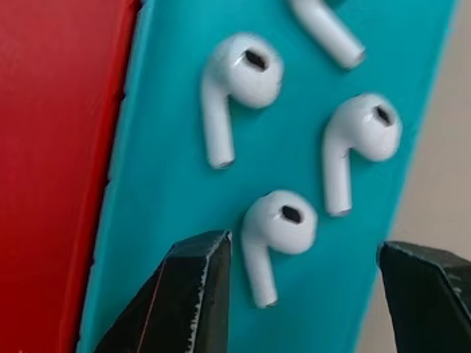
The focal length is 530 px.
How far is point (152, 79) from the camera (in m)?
0.121
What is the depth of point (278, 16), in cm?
12.3
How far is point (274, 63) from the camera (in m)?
0.117
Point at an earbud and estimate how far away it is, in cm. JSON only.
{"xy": [281, 222], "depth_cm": 12.6}
